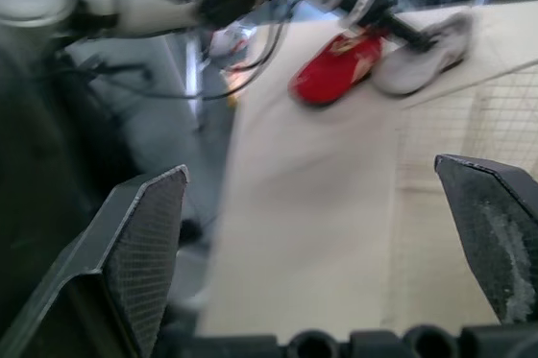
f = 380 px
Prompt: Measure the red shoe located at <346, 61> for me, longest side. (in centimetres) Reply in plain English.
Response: 13.4cm end to end.

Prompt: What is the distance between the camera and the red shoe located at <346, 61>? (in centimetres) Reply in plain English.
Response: It's roughly 50.9cm from the lens.

